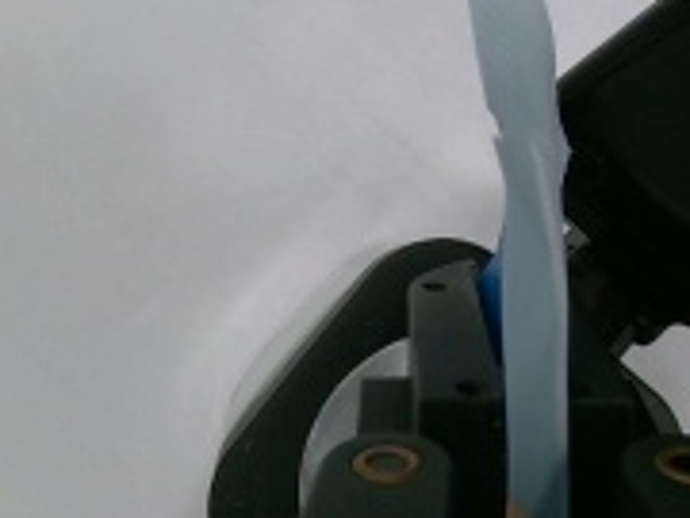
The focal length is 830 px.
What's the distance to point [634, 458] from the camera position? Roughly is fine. About 7 cm
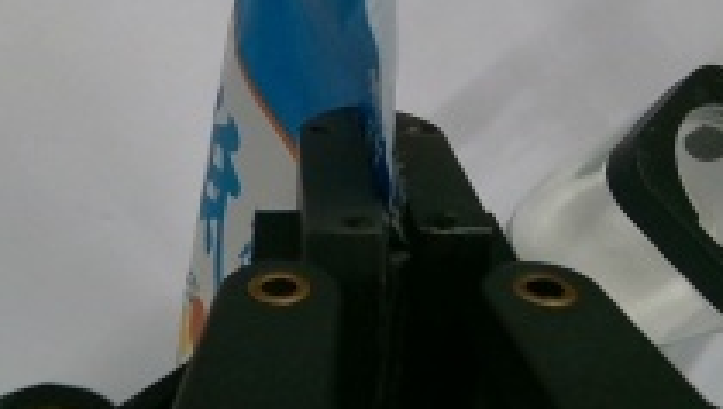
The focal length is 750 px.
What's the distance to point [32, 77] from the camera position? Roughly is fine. About 26 cm
